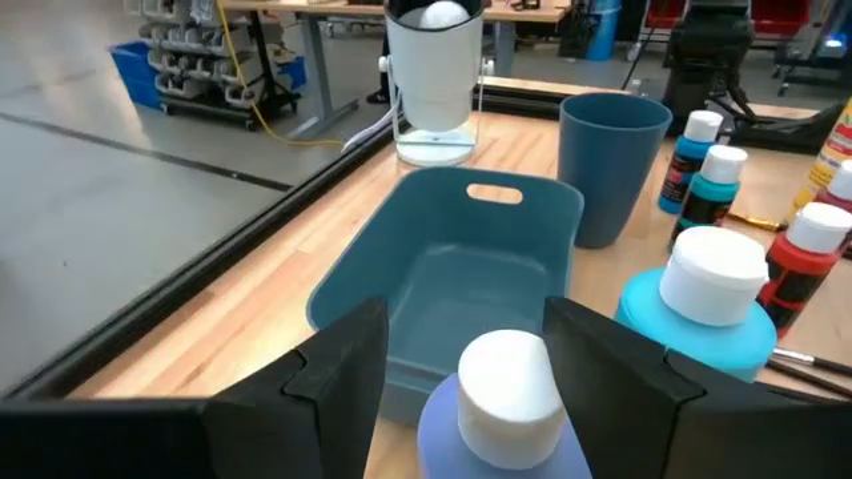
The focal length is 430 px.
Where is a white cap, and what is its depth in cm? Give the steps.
Pixel: (714, 280)
Edge pixels: (699, 321), (733, 231)
Apparent size = sqrt((733 - 699)**2 + (321 - 231)**2) = 96 px
True size ~ 3.2 cm
Depth = focal length * true size / apparent size = 430 * 3.2 / 96 = 14.3 cm
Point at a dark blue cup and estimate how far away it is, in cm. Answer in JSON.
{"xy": [607, 151], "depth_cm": 32.5}
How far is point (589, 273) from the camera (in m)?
0.369
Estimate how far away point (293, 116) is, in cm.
297.0
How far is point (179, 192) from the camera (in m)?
2.184
